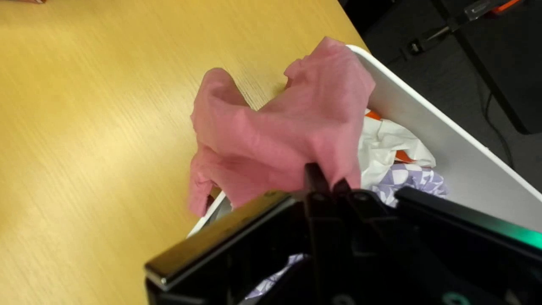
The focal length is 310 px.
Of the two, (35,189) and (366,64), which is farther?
(35,189)

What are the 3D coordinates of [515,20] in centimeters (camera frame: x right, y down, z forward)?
(32.7, -17.8, 41.7)

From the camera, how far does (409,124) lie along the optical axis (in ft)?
1.19

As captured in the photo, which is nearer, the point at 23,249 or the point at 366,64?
the point at 366,64

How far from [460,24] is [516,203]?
0.733ft

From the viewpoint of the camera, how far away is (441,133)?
0.34m

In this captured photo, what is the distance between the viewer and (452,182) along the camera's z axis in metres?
0.41

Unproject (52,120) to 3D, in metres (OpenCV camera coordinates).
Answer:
(-0.297, -0.044, 0.423)

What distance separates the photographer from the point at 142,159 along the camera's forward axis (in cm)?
43.3

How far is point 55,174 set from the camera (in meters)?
0.42

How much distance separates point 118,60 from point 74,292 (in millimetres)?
321

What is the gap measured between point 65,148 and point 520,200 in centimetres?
56.6

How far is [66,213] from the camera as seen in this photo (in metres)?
0.42

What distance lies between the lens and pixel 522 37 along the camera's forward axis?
41.8cm

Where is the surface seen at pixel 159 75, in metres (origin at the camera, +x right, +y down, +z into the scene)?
(-0.159, -0.110, 0.441)

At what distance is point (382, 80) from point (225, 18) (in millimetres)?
256

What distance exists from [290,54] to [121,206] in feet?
1.06

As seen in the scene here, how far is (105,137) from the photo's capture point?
429mm

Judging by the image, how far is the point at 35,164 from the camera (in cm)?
41.8

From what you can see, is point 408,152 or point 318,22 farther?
point 318,22

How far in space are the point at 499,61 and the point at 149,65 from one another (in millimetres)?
477
